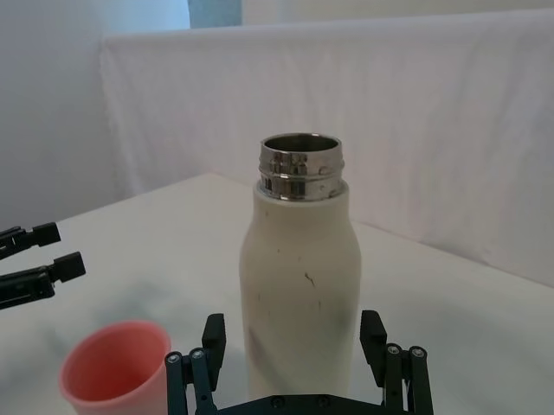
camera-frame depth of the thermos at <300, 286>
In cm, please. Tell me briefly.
Looks like 14.7 centimeters.
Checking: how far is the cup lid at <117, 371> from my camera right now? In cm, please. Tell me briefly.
25.0 centimeters, roughly.
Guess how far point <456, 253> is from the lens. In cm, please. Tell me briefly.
Somewhere near 47.3 centimeters.
